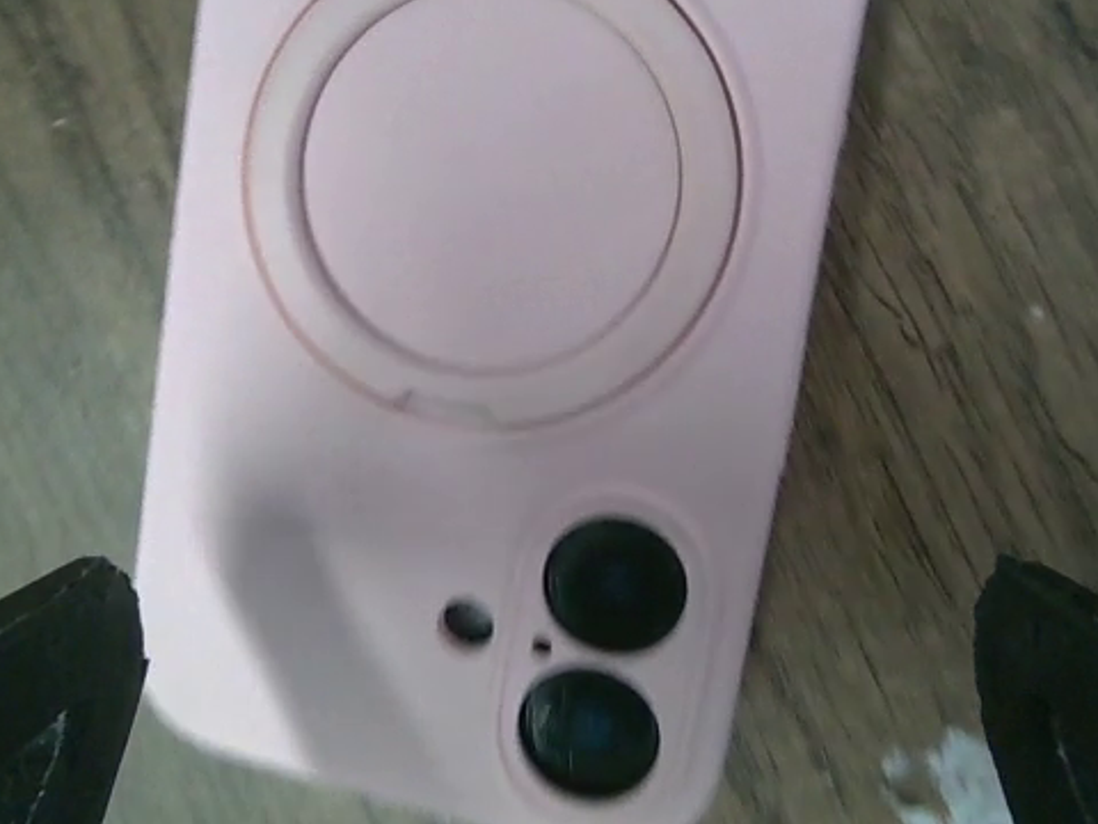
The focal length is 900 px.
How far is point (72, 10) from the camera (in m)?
0.118
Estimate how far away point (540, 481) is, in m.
0.102
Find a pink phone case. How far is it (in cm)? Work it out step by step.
Location: (531, 8)
Edges: (176, 217), (809, 303)
Apparent size = sqrt((809 - 176)^2 + (303 - 217)^2) = 639 px
Real size: about 7.4 cm
Distance = focal length * real size / apparent size = 900 * 7.4 / 639 = 10.4 cm
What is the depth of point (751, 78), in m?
0.095
